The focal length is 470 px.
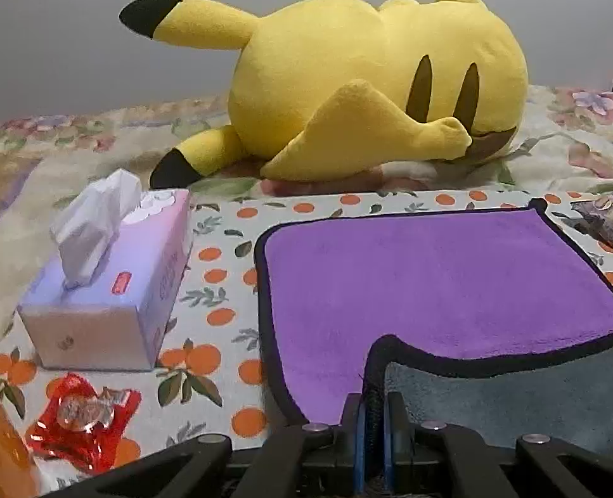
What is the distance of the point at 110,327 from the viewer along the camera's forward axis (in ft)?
0.898

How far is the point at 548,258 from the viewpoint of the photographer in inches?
15.15

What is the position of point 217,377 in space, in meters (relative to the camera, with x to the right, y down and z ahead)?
(-0.058, 0.080, 0.289)

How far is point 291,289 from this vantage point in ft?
1.171

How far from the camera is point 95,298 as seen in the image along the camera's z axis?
0.886 ft

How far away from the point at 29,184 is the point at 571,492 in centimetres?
69.4

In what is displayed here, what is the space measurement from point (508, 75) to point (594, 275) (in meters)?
0.293

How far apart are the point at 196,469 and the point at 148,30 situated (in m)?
0.544

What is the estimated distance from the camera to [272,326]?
32.4 centimetres

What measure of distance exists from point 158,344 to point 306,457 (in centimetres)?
24.0

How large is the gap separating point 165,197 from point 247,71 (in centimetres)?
22.6

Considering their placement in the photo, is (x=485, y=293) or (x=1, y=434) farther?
(x=485, y=293)

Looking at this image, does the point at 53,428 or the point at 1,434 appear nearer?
the point at 1,434

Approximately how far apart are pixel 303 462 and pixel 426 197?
0.437 meters

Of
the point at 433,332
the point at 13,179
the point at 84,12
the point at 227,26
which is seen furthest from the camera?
the point at 84,12

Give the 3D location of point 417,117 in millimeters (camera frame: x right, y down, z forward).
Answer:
(130, -162, 547)

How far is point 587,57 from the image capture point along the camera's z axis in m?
1.554

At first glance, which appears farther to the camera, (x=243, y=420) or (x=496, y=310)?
(x=496, y=310)

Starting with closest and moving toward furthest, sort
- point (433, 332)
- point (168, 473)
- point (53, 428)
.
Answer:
point (168, 473)
point (53, 428)
point (433, 332)

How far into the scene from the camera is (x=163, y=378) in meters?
0.289

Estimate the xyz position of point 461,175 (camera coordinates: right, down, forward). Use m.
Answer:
(0.202, -0.100, 0.599)

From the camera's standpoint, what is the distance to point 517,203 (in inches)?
19.09

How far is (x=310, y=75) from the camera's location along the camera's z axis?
1.652ft
